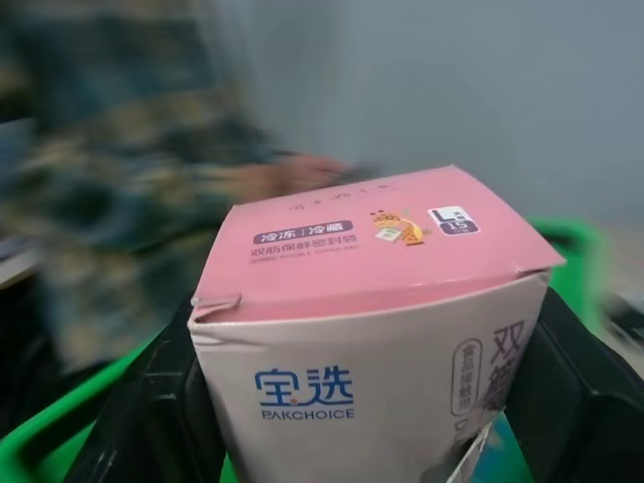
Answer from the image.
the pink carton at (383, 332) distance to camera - 2.2 inches
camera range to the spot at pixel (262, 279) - 2.6 inches
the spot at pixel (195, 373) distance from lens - 2.5 inches
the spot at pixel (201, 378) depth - 2.5 inches
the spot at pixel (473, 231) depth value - 2.8 inches
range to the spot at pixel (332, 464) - 2.8 inches
